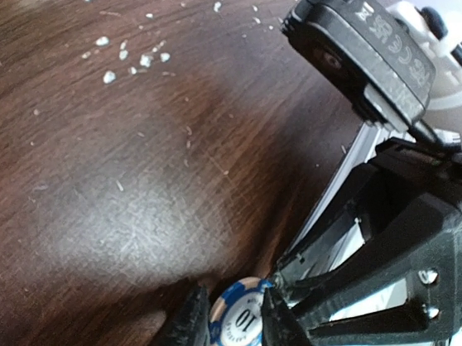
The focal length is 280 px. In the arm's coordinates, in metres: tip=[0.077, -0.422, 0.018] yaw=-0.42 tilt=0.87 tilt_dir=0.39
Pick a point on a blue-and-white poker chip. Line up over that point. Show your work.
Blue-and-white poker chip: pixel (240, 313)
Where the gripper would land: (227, 296)
Gap right in the picture ≈ 0.007 m
Gap up in the picture ≈ -0.010 m
Picture right, in the arm's axes = (cos(yaw), sin(yaw)) = (cos(-0.42), sin(-0.42)) = (0.913, -0.408)
Picture up, in the arm's axes = (-sin(yaw), cos(yaw)) = (0.408, 0.913)
Move = gap right × picture right + gap up × picture up = 0.007 × (0.913, -0.408) + (-0.010) × (0.408, 0.913) = (0.002, -0.012) m
Target = tip + move = (0.077, -0.422) + (0.002, -0.012) = (0.079, -0.434) m
Length of the move = √(0.002² + (-0.012)²) = 0.012 m
Lined up to begin with (within 0.02 m)? 0.012 < 0.02, so yes
